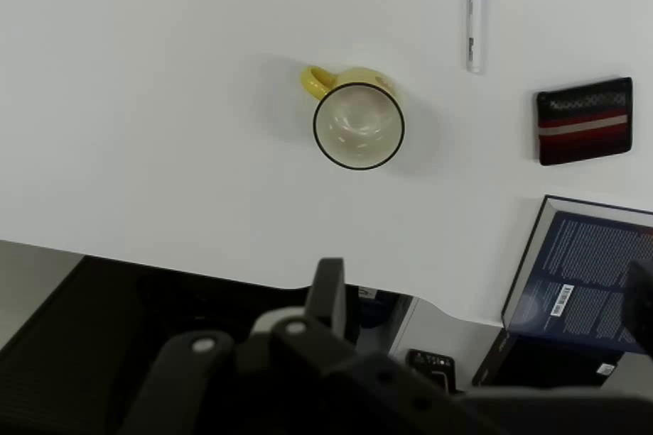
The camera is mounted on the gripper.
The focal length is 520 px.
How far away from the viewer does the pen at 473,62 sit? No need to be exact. ~59 cm
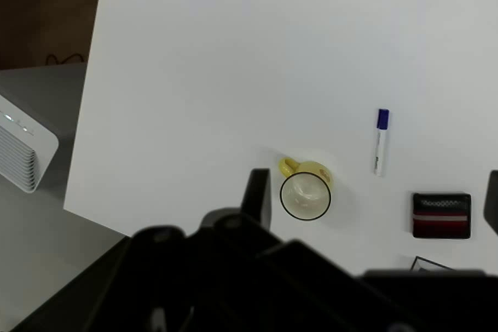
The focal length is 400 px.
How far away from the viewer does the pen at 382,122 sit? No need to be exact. ~76 cm
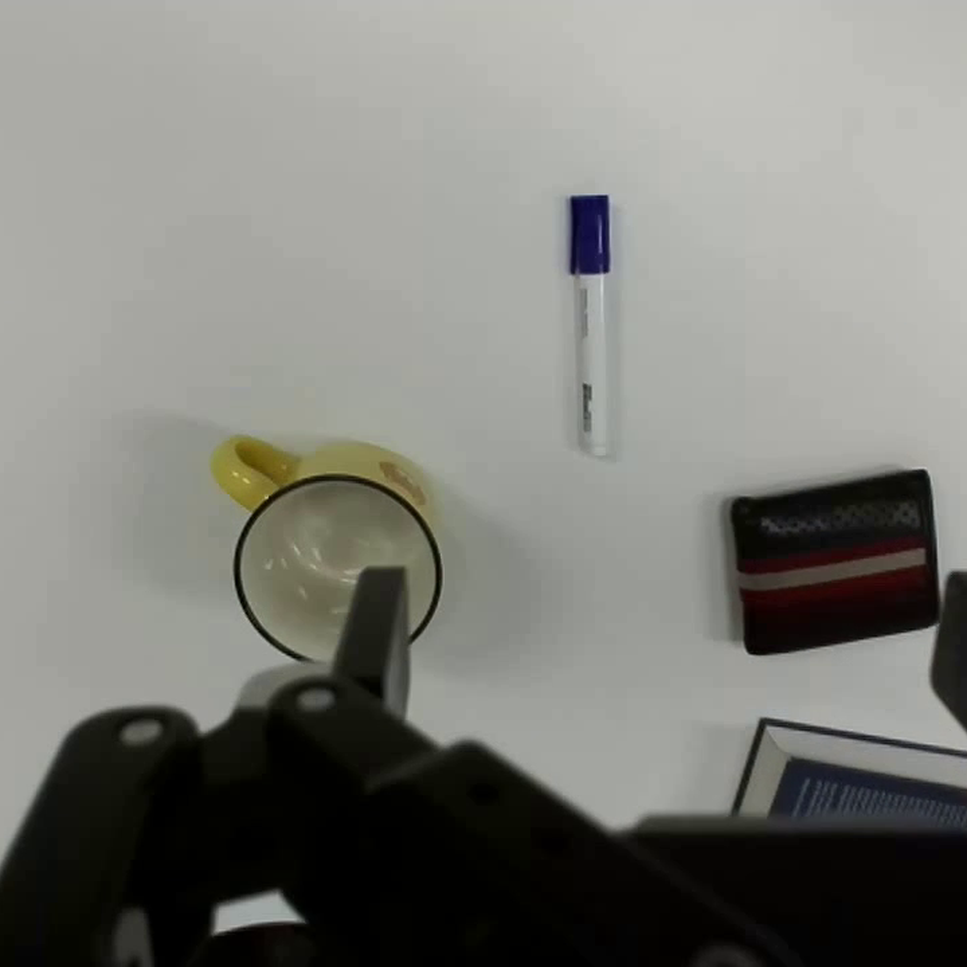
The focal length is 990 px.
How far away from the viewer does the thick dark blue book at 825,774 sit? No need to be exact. ~54 cm
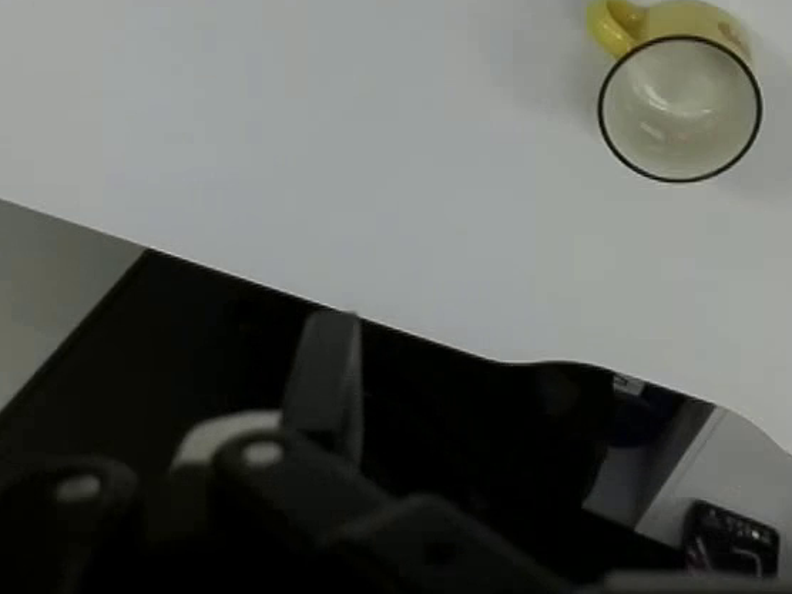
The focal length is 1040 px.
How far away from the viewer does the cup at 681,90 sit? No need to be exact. ~68 cm
